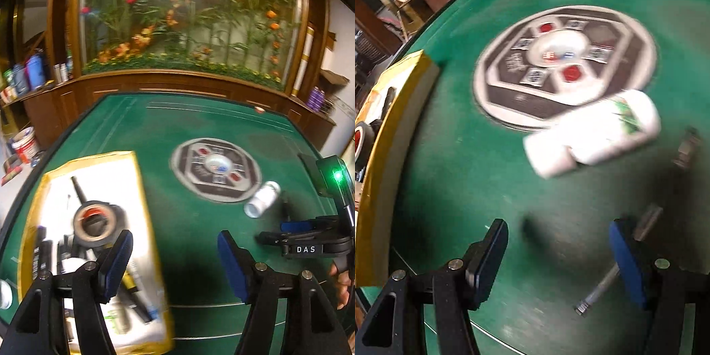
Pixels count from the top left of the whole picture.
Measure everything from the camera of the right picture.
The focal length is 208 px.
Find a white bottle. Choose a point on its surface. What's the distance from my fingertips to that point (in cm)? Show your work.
Where the fingertips would meet: at (561, 224), depth: about 12.9 cm
White bottle: at (594, 133), depth: about 11.7 cm
Ahead = object depth - fingertip depth = 11.7 - 12.9 = -1.2 cm
Right of the fingertips: about 1.9 cm
Down from the fingertips: about -5.6 cm
Total distance = sqrt(ahead^2 + right^2 + down^2) = sqrt((-1.2)^2 + 1.9^2 + (-5.6)^2) = 6.0 cm
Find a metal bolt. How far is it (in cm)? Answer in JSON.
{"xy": [608, 282], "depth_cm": 11.5}
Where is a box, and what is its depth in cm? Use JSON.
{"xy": [402, 150], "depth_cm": 18.4}
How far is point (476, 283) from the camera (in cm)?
6.7
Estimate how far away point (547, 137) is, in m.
0.123
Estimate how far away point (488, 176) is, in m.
0.158
